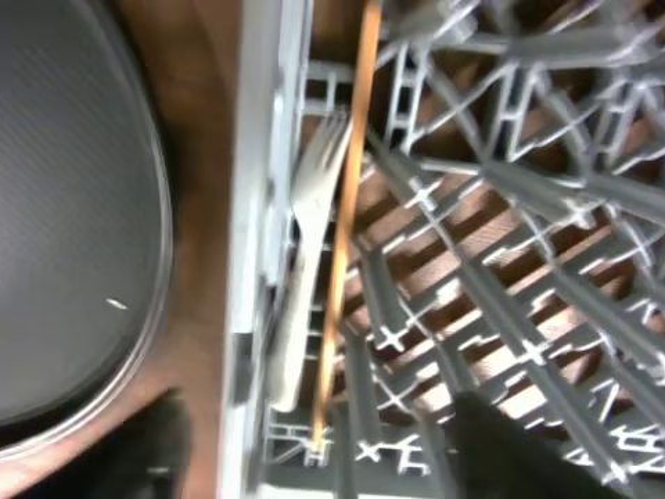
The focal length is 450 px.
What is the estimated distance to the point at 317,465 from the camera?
288mm

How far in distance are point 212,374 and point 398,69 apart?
205 mm

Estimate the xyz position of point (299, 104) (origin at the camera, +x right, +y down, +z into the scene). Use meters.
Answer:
(-0.015, -0.066, 0.204)

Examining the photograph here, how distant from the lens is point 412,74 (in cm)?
20.5

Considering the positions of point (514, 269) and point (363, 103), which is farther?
point (514, 269)

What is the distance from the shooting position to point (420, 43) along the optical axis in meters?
0.198

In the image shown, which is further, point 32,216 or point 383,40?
point 32,216

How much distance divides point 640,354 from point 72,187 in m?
0.275

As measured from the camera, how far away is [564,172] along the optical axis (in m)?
0.231

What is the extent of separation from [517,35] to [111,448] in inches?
8.70

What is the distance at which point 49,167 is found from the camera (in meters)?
0.228

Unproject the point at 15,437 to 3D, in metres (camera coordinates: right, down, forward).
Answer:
(-0.205, 0.122, 0.283)

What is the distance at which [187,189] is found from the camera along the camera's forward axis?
0.233 metres

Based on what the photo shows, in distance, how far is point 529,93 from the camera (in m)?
0.209

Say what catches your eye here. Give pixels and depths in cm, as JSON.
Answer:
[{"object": "fork", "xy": [311, 236], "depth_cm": 22.1}, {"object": "chopstick", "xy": [344, 208], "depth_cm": 21.9}]

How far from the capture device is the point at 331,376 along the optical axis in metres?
0.255

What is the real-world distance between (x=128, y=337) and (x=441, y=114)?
215mm

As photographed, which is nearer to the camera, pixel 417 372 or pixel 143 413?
pixel 143 413
